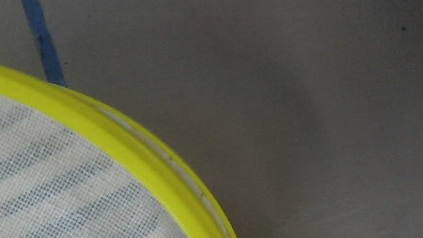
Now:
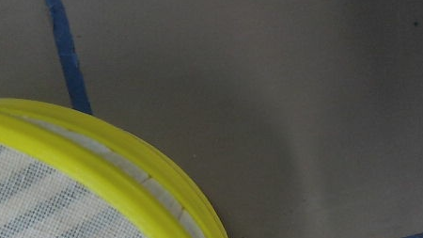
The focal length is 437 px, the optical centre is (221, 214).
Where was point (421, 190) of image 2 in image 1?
[416, 197]
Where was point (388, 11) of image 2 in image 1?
[374, 18]
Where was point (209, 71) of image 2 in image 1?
[196, 90]
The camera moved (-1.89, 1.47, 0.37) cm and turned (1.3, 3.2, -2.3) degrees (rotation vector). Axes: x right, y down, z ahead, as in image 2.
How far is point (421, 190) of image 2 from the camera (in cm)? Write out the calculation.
In image 1: (416, 197)
Lens distortion: small
Without the rotation = (416, 197) rotated by (-1.3, -3.2, 2.3) degrees = (388, 214)
Disparity in x = 388 − 421 = -33 px
Pixels from centre = 388 − 221 = 167 px
Depth = (focal length × move right − pixels from centre × move ahead) ÷ disparity = (437 × (-1.89) − 167 × 0.37) ÷ (-33) = (-825.93 − 61.79) ÷ (-33) = -887.72 ÷ (-33) = 26.9 cm
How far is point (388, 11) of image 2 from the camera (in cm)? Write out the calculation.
In image 1: (374, 18)
Lens distortion: small
Without the rotation = (374, 18) rotated by (-1.3, -3.2, 2.3) degrees = (353, 39)
Disparity in x = 353 − 388 = -35 px
Pixels from centre = 353 − 221 = 132 px
Depth = (focal length × move right − pixels from centre × move ahead) ÷ disparity = (437 × (-1.89) − 132 × 0.37) ÷ (-35) = (-825.93 − 48.84) ÷ (-35) = -874.77 ÷ (-35) = 25.0 cm
